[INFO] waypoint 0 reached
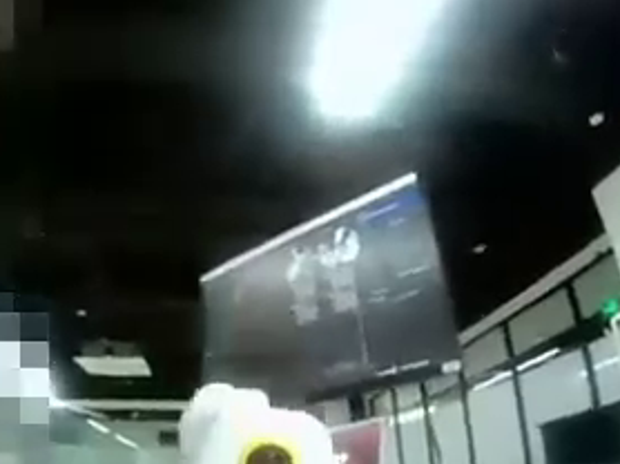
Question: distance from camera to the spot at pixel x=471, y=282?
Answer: 3.79 metres

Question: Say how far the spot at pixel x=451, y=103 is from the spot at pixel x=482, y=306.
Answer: 2.60 metres

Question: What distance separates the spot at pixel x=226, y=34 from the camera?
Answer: 1.82 metres

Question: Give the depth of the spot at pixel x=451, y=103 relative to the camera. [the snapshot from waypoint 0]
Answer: 2.17 metres

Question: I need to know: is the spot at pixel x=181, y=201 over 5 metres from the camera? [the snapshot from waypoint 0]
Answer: no

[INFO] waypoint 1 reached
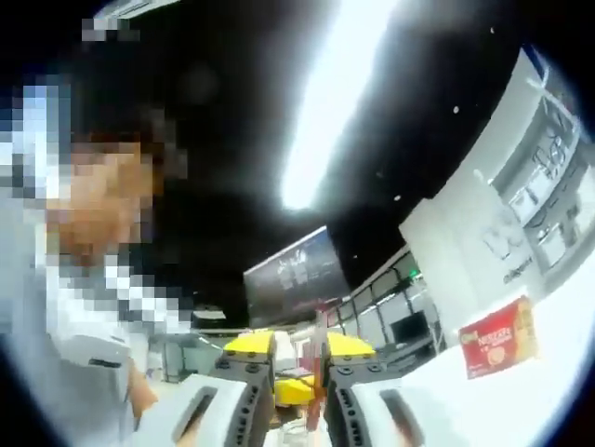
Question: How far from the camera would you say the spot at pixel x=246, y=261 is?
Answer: 2.98 metres

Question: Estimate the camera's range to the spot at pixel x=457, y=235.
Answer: 2.05 metres

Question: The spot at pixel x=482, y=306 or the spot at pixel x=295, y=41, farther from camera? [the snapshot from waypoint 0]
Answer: the spot at pixel x=482, y=306

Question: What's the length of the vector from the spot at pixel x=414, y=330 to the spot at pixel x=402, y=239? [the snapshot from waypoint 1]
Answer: 1.63 metres

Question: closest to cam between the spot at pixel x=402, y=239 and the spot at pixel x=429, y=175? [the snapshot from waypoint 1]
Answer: the spot at pixel x=429, y=175

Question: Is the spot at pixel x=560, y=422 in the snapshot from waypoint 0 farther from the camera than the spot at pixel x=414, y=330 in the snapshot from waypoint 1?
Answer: yes

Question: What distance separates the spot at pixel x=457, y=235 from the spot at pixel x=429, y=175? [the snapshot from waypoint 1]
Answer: 0.91 metres

